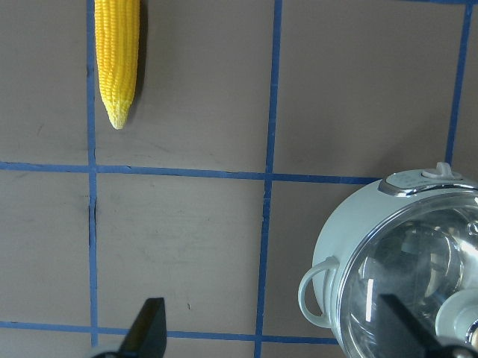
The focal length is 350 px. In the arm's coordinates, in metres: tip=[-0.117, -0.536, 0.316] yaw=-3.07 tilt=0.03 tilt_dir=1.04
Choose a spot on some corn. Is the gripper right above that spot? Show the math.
Corn: pixel (116, 16)
Spot straight below the gripper: (253, 192)
Error right in the picture ~ -0.159 m
Error up in the picture ~ 0.218 m
Picture right, in the arm's axes = (cos(yaw), sin(yaw)) = (cos(-3.07), sin(-3.07)) = (-0.997, -0.072)
Picture up, in the arm's axes = (-sin(yaw), cos(yaw)) = (0.072, -0.997)
Move = error right * picture right + error up * picture up = -0.159 * (-0.997, -0.072) + 0.218 * (0.072, -0.997) = (0.174, -0.206) m
New position = tip + move = (-0.117, -0.536) + (0.174, -0.206) = (0.057, -0.742) m
Length of the move = sqrt(0.174**2 + (-0.206)**2) = 0.270 m
Lined up (within 0.02 m)? 0.270 >= 0.02, so no
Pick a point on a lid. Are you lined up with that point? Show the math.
Lid: pixel (419, 256)
Spot straight below the gripper: (253, 192)
Error right in the picture ~ 0.202 m
Error up in the picture ~ -0.074 m
Picture right, in the arm's axes = (cos(yaw), sin(yaw)) = (cos(-3.07), sin(-3.07)) = (-0.997, -0.072)
Picture up, in the arm's axes = (-sin(yaw), cos(yaw)) = (0.072, -0.997)
Move = error right * picture right + error up * picture up = 0.202 * (-0.997, -0.072) + (-0.074) * (0.072, -0.997) = (-0.207, 0.059) m
New position = tip + move = (-0.117, -0.536) + (-0.207, 0.059) = (-0.324, -0.477) m
Length of the move = sqrt((-0.207)**2 + 0.059**2) = 0.215 m
Lined up (within 0.02 m)? 0.215 >= 0.02, so no
